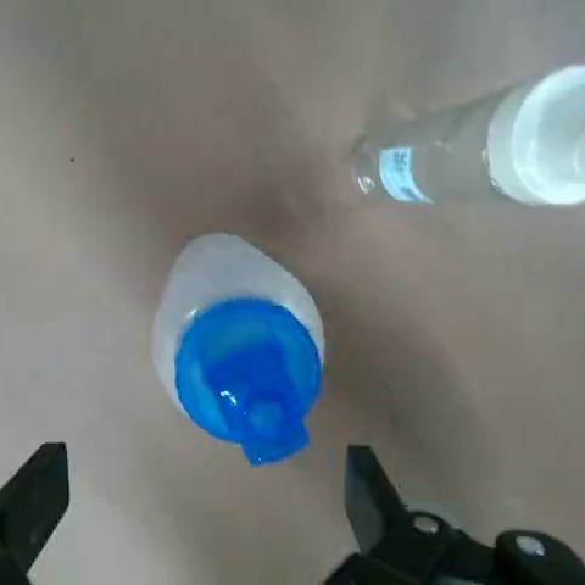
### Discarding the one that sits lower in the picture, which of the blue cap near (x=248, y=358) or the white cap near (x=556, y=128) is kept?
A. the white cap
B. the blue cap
A

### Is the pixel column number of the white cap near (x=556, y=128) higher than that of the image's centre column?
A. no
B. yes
B

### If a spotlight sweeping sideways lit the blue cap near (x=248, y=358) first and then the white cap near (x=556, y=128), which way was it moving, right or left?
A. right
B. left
A

